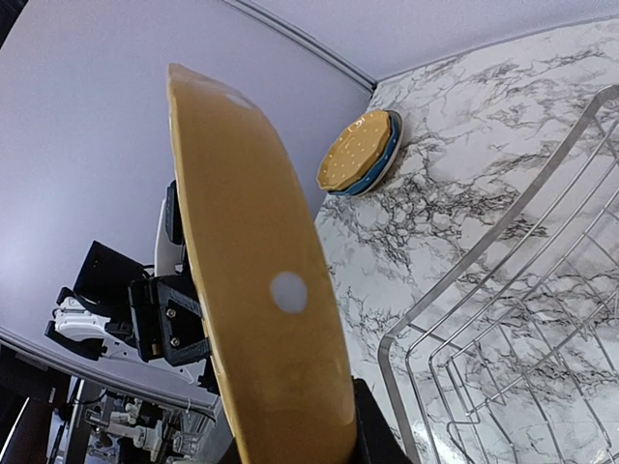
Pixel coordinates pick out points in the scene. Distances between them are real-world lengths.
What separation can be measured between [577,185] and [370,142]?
0.390m

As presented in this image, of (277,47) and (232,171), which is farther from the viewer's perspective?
(277,47)

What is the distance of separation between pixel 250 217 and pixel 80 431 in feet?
3.769

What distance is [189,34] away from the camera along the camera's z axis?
2.219 ft

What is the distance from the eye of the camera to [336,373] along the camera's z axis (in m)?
0.061

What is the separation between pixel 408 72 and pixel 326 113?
9.75 inches

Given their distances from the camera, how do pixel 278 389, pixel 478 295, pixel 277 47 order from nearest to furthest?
pixel 278 389 < pixel 478 295 < pixel 277 47

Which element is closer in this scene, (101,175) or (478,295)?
(478,295)

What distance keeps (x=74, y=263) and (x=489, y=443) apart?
835 millimetres

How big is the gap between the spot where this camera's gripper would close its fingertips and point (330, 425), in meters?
0.040

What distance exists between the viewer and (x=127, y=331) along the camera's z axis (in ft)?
1.096

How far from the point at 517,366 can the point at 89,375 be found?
3.012ft

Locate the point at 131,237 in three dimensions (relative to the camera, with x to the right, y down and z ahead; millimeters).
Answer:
(-394, 18, 702)

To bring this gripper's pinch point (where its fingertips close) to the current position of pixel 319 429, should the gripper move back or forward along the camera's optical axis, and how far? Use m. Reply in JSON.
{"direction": "back", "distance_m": 0.039}

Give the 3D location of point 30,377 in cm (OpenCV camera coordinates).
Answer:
(-94.6, 51.6, 81.2)

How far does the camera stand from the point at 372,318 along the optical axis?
18.52 inches

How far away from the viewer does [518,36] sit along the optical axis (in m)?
0.396

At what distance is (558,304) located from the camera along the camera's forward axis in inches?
9.52

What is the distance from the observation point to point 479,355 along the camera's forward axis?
0.976ft

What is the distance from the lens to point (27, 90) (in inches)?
21.54

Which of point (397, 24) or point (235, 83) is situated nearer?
point (397, 24)

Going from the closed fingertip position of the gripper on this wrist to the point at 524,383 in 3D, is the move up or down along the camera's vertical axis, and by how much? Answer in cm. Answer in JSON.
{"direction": "down", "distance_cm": 9.1}

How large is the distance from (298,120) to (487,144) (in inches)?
20.24

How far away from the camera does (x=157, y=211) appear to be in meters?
0.717

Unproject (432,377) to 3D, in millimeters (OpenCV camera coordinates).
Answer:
(150, 169, 335)

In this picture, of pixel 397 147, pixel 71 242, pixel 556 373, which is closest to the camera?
pixel 556 373

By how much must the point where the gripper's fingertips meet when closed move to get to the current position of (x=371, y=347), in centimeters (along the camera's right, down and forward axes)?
(9.9, 11.5, 35.2)
